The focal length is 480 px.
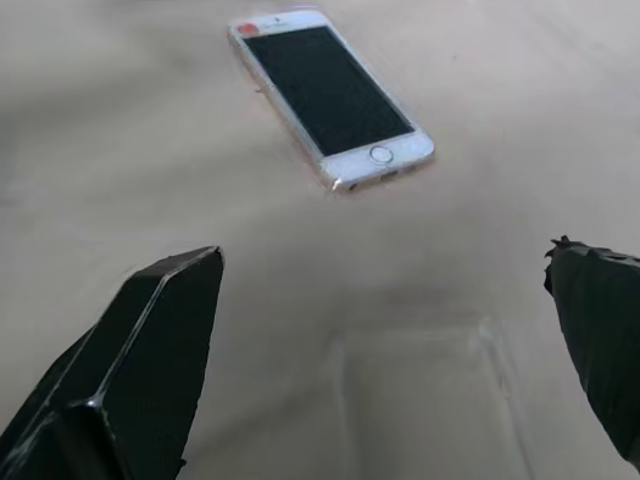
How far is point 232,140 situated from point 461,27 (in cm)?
17.0

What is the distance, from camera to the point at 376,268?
174 mm

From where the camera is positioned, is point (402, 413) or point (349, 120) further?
point (349, 120)

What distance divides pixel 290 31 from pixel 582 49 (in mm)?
187

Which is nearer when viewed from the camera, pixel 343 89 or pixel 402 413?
pixel 402 413

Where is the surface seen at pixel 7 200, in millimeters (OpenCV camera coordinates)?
(-107, -14, 168)

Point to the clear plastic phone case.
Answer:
[426,411]

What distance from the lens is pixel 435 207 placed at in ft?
0.66

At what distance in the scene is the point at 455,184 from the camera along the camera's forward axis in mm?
210

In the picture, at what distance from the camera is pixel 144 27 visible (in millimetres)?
232

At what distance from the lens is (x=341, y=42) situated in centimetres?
25.0

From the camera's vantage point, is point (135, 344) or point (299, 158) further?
point (299, 158)

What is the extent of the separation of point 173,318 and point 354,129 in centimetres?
15.4

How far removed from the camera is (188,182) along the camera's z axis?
188 mm

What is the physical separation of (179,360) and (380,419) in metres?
0.08

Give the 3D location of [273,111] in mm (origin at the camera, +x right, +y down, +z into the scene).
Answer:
(-21, -58, 215)

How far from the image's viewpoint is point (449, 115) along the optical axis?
0.24m

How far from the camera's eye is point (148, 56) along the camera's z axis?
221 mm
